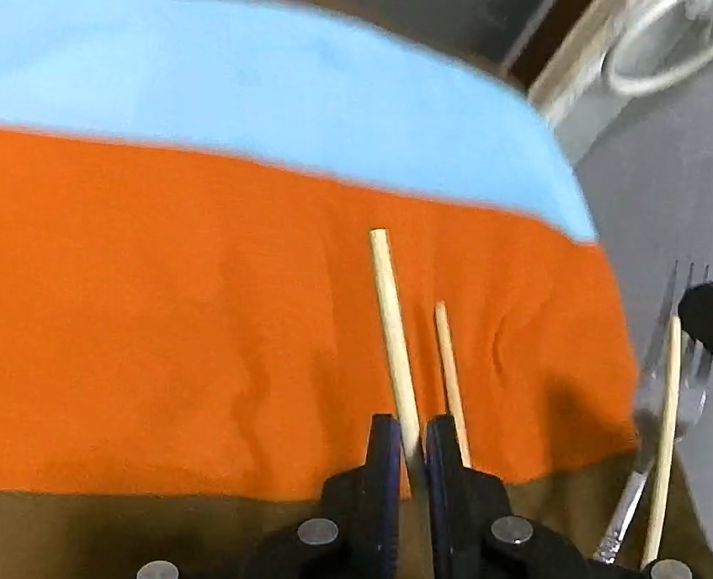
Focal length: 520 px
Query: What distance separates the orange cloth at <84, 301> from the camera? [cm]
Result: 16.7
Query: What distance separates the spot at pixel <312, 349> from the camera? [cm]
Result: 19.5
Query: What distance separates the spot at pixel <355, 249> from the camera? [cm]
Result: 23.2
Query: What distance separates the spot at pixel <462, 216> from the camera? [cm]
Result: 27.6
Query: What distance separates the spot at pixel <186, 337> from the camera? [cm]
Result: 17.7
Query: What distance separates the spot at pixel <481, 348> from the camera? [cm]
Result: 23.0
